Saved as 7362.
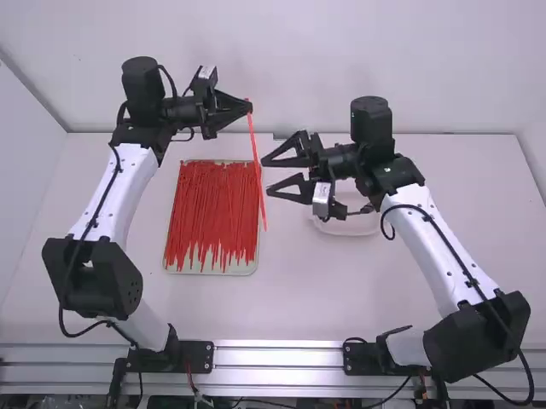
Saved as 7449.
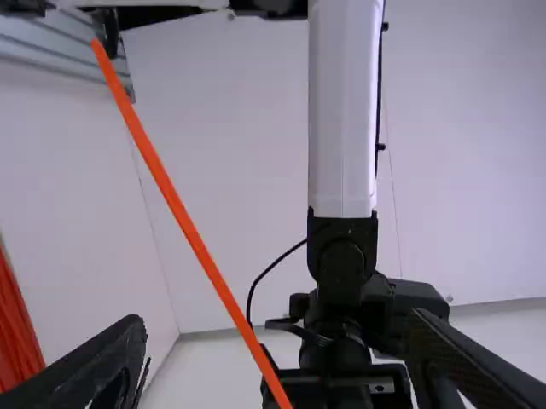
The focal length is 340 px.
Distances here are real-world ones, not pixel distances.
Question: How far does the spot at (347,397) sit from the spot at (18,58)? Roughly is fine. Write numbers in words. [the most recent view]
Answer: Five hundred ninety-nine millimetres.

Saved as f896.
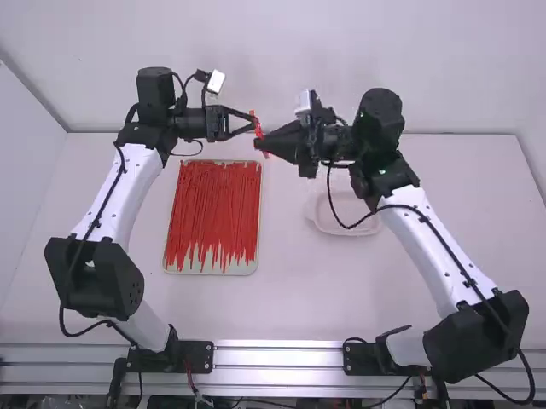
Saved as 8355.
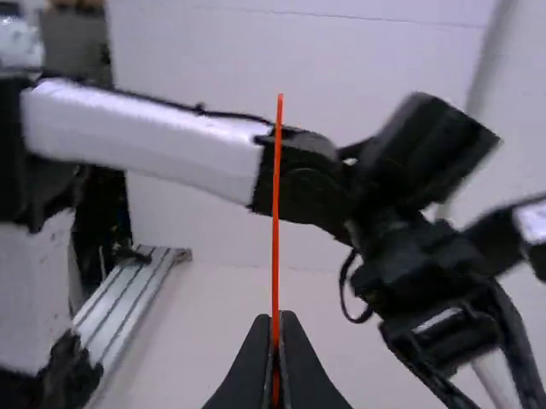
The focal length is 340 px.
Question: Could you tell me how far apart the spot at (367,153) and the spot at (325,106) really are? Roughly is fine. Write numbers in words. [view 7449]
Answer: Forty-nine millimetres.

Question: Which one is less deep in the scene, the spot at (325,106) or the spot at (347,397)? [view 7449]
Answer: The spot at (347,397).

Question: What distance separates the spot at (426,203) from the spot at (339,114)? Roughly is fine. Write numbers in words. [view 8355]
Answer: Five hundred thirty millimetres.

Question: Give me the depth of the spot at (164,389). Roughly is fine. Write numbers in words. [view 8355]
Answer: Five hundred fifty-nine millimetres.

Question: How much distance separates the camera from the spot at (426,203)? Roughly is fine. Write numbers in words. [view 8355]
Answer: Two hundred thirty-six millimetres.

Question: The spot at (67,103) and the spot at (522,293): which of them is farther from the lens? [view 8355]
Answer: The spot at (522,293).

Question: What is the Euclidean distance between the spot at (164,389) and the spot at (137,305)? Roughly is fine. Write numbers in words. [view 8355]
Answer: One hundred ninety-seven millimetres.

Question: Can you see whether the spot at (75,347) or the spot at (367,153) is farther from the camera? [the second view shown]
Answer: The spot at (75,347).

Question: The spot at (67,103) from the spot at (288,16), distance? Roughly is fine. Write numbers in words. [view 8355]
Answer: Five hundred forty-four millimetres.

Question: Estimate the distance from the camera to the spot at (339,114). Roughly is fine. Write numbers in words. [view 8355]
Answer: Seven hundred twenty-six millimetres.

